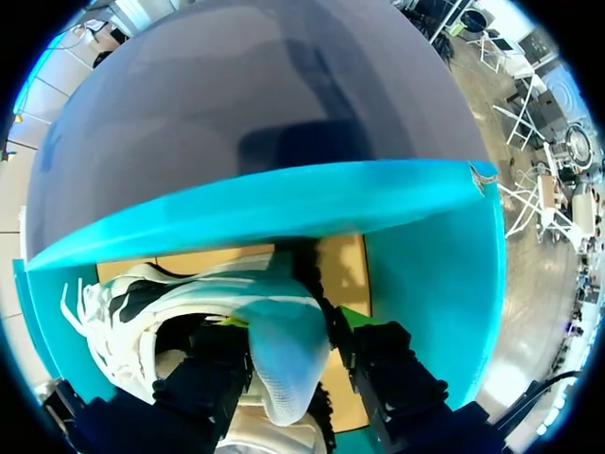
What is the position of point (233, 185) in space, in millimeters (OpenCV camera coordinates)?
(-14, -10, 39)

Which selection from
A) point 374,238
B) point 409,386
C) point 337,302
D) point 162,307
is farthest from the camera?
point 337,302

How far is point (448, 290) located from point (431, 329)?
0.027 meters

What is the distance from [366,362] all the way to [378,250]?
94mm

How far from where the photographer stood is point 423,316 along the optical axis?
0.082m

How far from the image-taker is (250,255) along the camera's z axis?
167 millimetres

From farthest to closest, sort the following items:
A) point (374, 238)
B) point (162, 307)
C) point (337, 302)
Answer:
point (337, 302) > point (374, 238) > point (162, 307)

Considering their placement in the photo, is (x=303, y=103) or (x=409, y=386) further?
(x=303, y=103)

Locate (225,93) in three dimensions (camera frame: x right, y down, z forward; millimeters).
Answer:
(-88, -160, 179)

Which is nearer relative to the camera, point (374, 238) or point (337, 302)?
point (374, 238)

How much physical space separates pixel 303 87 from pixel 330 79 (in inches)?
1.34

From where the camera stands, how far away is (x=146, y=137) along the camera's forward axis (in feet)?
0.587

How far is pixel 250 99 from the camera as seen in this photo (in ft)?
0.587

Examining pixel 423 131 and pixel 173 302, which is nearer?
pixel 173 302

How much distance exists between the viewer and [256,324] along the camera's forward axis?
77mm

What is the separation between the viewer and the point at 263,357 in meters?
0.064

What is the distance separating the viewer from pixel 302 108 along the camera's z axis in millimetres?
179

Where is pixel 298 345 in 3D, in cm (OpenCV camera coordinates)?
(-0.1, 4.7, 7.3)

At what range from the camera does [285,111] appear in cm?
17.9

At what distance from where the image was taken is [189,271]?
171 millimetres

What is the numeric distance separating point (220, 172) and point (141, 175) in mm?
116

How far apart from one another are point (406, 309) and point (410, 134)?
18.2cm

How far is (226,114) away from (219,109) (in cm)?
1.4
